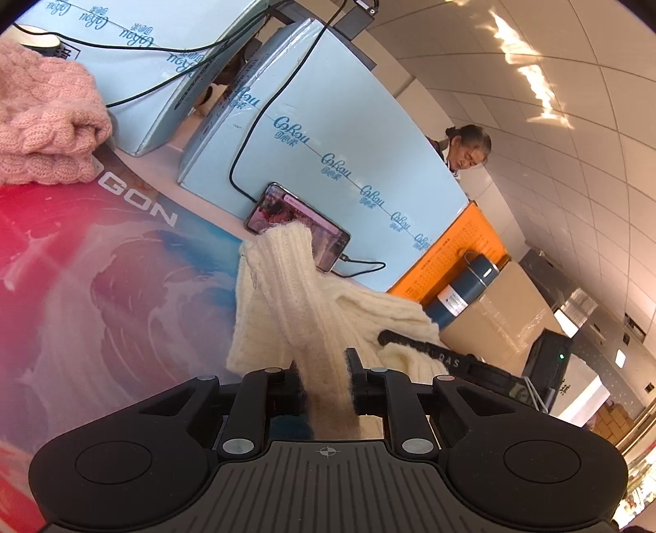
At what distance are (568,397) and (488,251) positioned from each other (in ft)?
1.696

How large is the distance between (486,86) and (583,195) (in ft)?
5.290

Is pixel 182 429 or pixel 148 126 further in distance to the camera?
pixel 148 126

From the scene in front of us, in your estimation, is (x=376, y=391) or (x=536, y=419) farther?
(x=376, y=391)

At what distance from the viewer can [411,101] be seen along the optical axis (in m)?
3.694

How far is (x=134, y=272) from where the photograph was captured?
7.37 inches

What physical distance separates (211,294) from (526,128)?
3575 mm

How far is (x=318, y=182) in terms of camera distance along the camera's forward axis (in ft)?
1.404

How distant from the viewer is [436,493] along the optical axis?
0.045 metres

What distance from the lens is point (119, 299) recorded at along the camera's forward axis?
0.160 metres

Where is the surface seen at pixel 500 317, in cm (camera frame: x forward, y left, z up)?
(71.2, -44.9, -9.1)

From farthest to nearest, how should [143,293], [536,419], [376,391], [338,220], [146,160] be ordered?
[338,220], [146,160], [143,293], [376,391], [536,419]

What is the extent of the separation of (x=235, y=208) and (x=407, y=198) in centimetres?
29.1

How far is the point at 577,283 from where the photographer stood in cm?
432.1

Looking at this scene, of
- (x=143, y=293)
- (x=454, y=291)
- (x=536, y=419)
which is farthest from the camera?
(x=454, y=291)

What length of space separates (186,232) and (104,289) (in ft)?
0.457

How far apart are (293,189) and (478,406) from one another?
1.291 feet

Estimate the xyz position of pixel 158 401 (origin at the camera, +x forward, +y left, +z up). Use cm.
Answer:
(7.4, 5.0, -3.4)

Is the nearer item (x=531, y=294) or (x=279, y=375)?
(x=279, y=375)

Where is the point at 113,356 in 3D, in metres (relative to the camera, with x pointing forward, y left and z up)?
(0.129, 0.114, -0.039)

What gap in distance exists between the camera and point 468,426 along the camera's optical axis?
0.063 m

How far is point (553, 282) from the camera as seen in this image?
469.6cm

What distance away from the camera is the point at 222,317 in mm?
228
